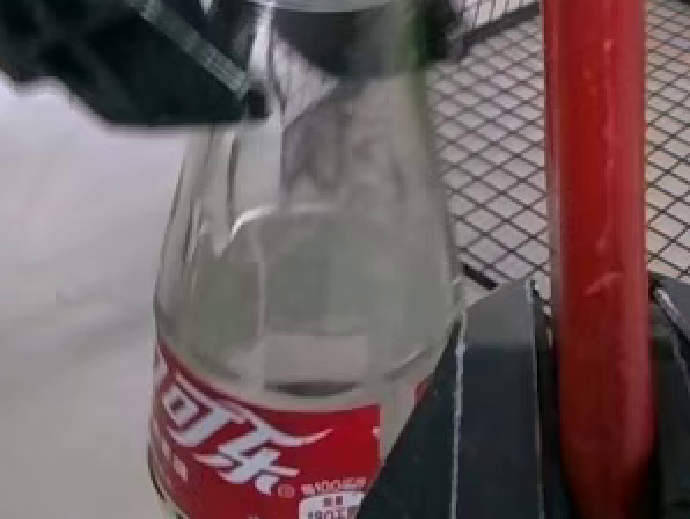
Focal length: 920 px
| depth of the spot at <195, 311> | 14.2 centimetres |
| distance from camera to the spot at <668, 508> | 5.8 centimetres |
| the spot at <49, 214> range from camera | 33.8 centimetres |
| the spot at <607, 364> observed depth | 6.0 centimetres |
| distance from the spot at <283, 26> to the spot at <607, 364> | 7.2 centimetres |
